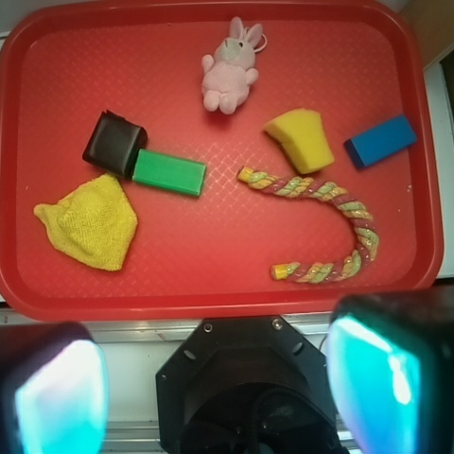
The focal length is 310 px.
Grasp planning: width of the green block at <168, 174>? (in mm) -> 30 millimetres.
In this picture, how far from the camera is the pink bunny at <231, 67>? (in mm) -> 261 millimetres.
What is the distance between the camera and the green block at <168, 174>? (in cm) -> 26.9 centimetres.
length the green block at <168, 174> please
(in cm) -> 6.0 centimetres.
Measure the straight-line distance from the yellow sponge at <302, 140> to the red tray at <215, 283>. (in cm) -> 14.3 centimetres.
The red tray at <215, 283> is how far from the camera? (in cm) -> 27.7 centimetres.
